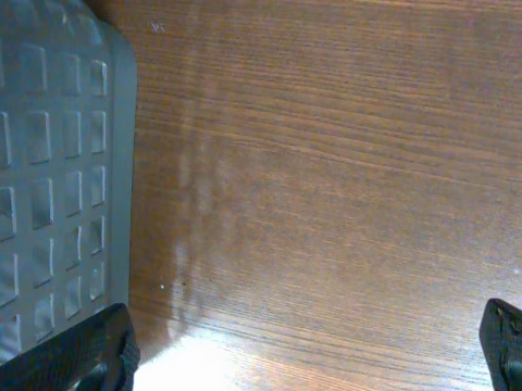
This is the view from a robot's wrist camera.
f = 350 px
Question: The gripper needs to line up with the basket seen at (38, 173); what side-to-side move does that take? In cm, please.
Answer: left 14.6

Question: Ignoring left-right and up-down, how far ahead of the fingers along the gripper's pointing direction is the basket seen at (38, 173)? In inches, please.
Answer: 4.1

